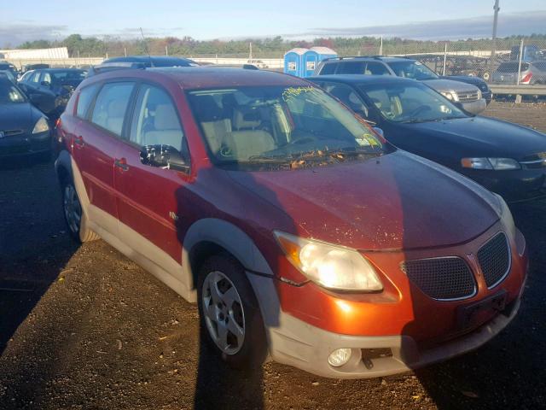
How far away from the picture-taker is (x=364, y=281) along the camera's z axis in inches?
98.7

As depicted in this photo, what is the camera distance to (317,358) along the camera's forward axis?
252 centimetres

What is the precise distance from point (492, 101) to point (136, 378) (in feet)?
63.6

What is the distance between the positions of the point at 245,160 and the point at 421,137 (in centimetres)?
323

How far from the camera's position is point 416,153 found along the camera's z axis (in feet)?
19.2

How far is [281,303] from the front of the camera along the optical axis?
8.46 ft

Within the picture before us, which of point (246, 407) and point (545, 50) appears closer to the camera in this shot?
point (246, 407)

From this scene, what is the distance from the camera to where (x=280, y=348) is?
2637 millimetres

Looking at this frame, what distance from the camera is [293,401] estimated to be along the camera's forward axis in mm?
2803

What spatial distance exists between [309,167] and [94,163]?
2082 millimetres

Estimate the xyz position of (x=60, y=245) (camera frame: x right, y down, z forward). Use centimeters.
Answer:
(-219, 42, 519)

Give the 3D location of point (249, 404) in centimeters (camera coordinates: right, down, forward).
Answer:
(-13, 111, 279)

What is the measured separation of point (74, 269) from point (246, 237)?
98.3 inches

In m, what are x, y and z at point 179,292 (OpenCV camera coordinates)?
(-0.65, 0.61, 3.48)

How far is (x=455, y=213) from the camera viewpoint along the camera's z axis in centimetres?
294

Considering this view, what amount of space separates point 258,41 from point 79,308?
6963 cm

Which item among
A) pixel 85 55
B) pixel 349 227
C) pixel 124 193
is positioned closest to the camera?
pixel 349 227

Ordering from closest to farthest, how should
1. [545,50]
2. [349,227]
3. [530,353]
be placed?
1. [349,227]
2. [530,353]
3. [545,50]

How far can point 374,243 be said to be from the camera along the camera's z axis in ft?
8.46

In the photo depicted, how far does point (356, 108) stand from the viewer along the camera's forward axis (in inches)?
264

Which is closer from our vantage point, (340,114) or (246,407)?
(246,407)

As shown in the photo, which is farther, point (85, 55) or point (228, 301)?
point (85, 55)

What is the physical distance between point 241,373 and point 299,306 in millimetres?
791
